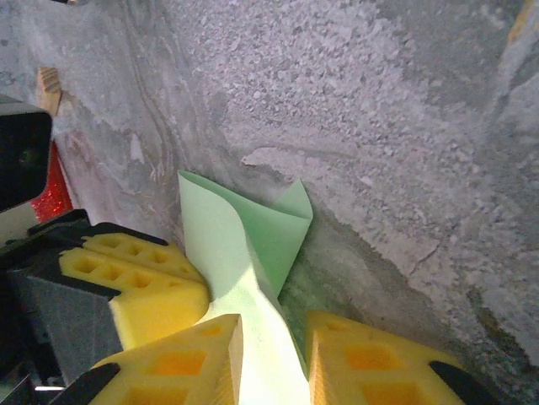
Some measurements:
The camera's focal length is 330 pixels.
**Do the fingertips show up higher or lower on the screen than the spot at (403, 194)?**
lower

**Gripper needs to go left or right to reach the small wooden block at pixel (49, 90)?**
left

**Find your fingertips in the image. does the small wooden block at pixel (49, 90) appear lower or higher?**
higher

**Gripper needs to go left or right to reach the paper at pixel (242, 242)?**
left

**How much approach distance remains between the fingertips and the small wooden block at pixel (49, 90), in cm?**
28.0 centimeters

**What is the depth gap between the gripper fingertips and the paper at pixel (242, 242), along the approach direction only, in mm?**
34 millimeters

